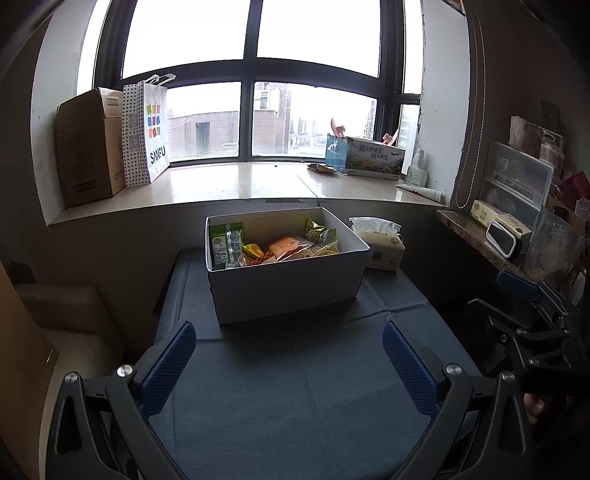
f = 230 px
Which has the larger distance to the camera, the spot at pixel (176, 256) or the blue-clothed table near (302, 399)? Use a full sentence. Of the spot at pixel (176, 256) and the blue-clothed table near (302, 399), the more distant from the viewpoint is the spot at pixel (176, 256).
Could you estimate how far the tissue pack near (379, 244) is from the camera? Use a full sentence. The tissue pack near (379, 244) has a depth from the camera of 0.517 m.
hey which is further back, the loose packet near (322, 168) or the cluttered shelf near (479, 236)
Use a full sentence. From the camera's viewpoint, the farther of the loose packet near (322, 168) and the cluttered shelf near (479, 236) is the loose packet.
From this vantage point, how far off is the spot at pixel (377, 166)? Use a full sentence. The distance between the lens and the spot at pixel (377, 166) is 0.888 m.
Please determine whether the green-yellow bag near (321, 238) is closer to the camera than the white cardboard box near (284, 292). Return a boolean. false
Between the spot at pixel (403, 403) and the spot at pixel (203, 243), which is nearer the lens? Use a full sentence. Between the spot at pixel (403, 403) and the spot at pixel (203, 243), the nearer to the camera turns out to be the spot at pixel (403, 403).
